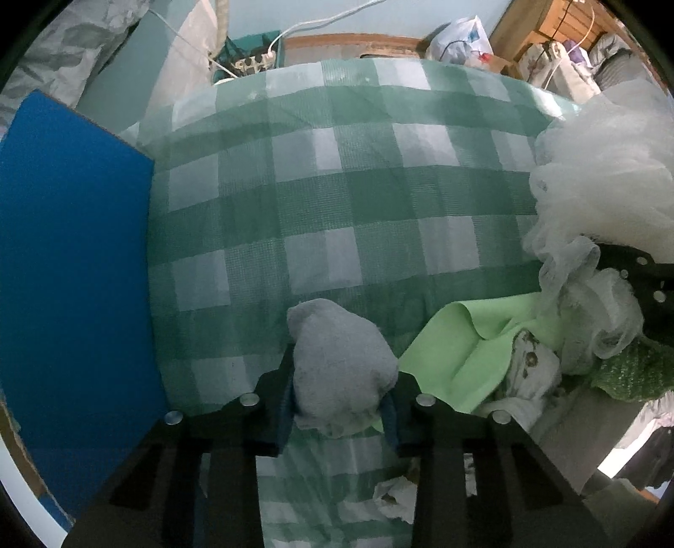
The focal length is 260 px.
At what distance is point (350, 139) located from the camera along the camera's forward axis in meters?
0.126

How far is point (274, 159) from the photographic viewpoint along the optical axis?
0.126 meters

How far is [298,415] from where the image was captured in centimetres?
9.0

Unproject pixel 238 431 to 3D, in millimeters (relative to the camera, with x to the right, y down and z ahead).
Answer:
(-28, 43, 62)

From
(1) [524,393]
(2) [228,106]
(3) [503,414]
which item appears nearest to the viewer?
(3) [503,414]

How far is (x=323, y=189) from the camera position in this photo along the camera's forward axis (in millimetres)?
127

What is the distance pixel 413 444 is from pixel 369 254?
0.294ft

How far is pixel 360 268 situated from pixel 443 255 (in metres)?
0.045

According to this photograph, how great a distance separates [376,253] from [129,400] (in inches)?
6.15

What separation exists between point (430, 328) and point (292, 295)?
7.2cm

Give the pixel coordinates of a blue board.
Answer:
[72,295]

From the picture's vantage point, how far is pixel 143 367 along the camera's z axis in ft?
0.374

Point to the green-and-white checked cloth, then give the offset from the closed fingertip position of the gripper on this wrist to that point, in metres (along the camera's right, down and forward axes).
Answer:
(337, 202), offset (0.002, -0.076, -0.004)

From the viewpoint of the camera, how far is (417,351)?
126mm

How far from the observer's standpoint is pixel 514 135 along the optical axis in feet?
0.405

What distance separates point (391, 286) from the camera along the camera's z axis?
0.128 meters

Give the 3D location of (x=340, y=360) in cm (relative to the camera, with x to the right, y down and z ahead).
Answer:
(0.2, 2.7, 8.7)

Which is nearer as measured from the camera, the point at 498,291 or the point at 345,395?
the point at 345,395

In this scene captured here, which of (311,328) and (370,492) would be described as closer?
(311,328)

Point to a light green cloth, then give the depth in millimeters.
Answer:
(447, 358), 124 millimeters

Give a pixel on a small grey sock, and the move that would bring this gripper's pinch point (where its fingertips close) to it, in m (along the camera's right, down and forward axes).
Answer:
[341, 367], offset (0.003, -0.006, -0.044)
